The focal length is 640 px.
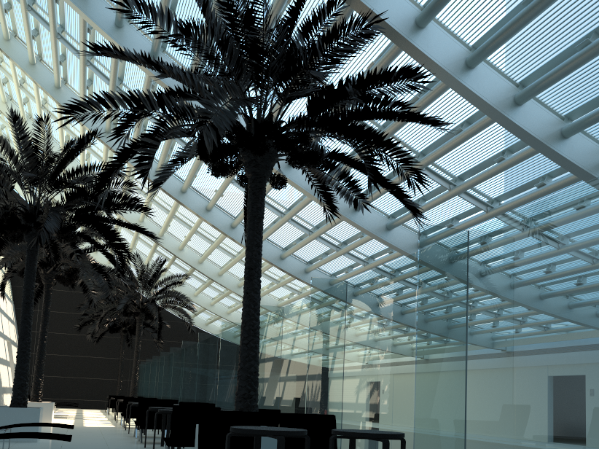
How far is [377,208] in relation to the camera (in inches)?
628

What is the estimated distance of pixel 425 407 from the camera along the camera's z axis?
5.32 metres

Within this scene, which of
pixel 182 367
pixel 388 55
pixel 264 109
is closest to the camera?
pixel 264 109

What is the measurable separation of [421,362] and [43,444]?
8740 millimetres

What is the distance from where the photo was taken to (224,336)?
13468mm

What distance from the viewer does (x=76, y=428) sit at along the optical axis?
16827mm

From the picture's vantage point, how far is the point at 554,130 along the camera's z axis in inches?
403

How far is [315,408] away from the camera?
7.91m

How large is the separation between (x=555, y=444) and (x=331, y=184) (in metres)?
6.84

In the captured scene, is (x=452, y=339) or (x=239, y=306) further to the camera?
(x=239, y=306)

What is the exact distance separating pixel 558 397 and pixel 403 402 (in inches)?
92.0

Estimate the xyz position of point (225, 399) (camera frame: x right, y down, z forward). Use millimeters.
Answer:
(-1579, 3688, 13135)

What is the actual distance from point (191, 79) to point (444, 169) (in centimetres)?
628

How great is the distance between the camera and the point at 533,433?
180 inches

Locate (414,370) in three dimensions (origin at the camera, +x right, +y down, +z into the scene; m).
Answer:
(1.19, 1.50, 6.41)

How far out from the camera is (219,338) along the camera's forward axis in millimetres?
16049

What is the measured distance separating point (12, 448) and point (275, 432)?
731cm

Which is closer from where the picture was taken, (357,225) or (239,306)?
(357,225)

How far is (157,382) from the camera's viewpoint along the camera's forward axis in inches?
1035

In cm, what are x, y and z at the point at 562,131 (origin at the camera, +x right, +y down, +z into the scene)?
(411, -142, 1024)

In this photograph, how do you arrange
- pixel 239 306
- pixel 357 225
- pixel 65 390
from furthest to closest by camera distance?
pixel 65 390 > pixel 239 306 > pixel 357 225

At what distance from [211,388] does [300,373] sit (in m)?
6.77

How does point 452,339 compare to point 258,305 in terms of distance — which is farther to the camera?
point 258,305
